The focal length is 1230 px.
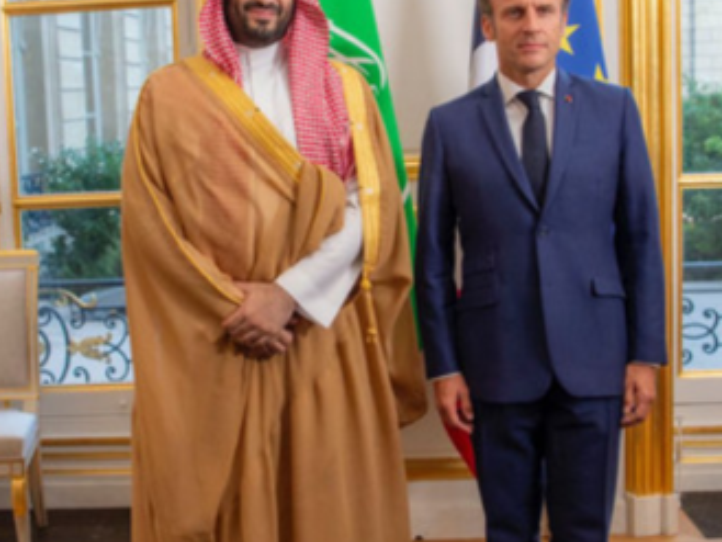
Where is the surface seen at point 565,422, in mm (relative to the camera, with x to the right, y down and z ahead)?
(430, 319, 2579)

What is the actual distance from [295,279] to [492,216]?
1.42 ft

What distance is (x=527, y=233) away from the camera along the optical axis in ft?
8.36

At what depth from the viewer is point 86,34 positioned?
4407mm

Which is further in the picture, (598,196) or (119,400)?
(119,400)

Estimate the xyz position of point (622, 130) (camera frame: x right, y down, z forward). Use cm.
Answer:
(55, -30, 259)

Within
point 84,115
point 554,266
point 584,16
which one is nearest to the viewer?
point 554,266

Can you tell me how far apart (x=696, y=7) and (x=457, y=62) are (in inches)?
41.6

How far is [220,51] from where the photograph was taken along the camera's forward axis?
2.65m

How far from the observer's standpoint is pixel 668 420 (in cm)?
392

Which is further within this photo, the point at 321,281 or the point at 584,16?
the point at 584,16

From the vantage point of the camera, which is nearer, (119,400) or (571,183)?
(571,183)

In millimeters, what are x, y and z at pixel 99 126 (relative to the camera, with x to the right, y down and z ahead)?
(-928, -515, 4445)

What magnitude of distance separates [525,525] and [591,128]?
865 mm

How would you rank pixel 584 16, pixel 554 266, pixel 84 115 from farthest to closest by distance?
pixel 84 115 → pixel 584 16 → pixel 554 266

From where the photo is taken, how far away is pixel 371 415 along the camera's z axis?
2.71 metres

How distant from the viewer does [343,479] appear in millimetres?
2645

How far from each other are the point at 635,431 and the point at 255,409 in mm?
1739

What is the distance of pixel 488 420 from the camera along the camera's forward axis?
8.68 ft

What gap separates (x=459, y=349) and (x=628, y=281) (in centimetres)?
39

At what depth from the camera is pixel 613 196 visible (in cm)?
257

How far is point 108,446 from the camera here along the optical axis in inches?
174

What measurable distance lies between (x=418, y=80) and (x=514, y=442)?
1594 mm
